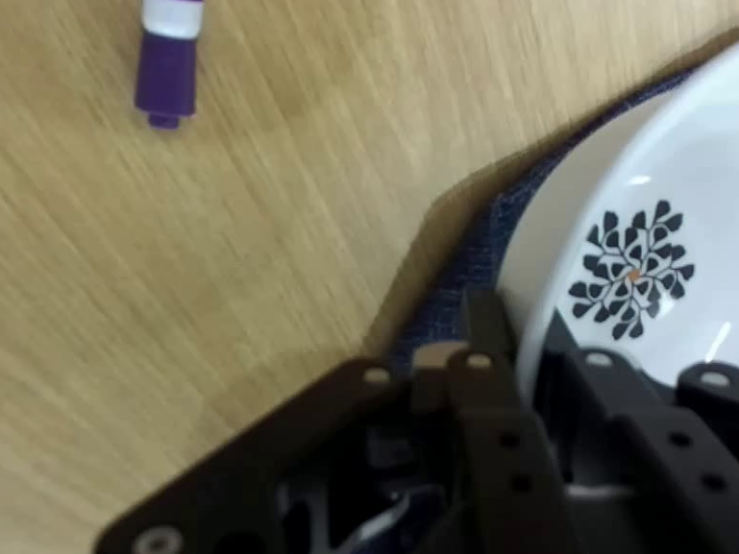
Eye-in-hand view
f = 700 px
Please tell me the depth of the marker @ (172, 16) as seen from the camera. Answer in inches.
That's 7.9 in.
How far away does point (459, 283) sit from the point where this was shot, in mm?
Close to 293 mm.
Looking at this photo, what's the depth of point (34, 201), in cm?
The depth is 22.4 cm.
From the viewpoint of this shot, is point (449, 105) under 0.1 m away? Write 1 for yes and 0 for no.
0
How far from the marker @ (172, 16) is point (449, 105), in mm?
About 111 mm apart.
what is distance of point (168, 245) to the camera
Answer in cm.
It's roughly 24.9 cm from the lens.
